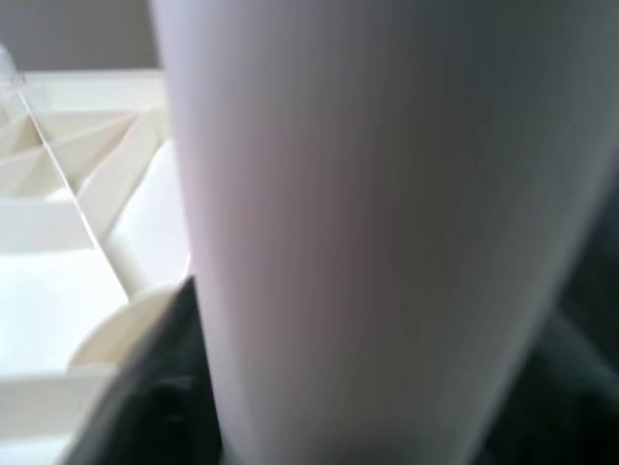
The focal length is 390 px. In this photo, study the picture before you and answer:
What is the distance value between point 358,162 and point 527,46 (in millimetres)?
20

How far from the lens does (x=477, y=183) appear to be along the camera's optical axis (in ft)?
0.143

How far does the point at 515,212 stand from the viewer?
0.151ft

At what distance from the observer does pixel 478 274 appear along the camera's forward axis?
4.8cm

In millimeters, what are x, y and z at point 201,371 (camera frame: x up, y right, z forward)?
(-22, -16, 60)

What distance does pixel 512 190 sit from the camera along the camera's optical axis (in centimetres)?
4.5

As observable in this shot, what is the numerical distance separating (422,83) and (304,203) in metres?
0.018

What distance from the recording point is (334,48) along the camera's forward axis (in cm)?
3.8

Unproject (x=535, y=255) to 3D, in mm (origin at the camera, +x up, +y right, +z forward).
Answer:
(-4, 29, 50)

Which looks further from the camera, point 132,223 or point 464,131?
point 132,223

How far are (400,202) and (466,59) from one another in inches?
0.62

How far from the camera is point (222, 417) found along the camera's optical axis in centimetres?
6.2

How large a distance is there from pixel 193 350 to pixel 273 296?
18 mm

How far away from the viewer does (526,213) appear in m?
0.047

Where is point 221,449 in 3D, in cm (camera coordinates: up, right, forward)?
(-3.6, -1.4, 6.3)

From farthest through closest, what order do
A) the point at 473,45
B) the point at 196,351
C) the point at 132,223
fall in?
the point at 132,223, the point at 196,351, the point at 473,45

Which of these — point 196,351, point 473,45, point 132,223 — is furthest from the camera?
point 132,223

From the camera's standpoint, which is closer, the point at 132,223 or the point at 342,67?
the point at 342,67

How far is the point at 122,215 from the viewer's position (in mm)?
247

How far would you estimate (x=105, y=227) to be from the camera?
23.6cm

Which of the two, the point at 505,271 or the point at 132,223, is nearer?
the point at 505,271

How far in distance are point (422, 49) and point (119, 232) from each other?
0.750 ft
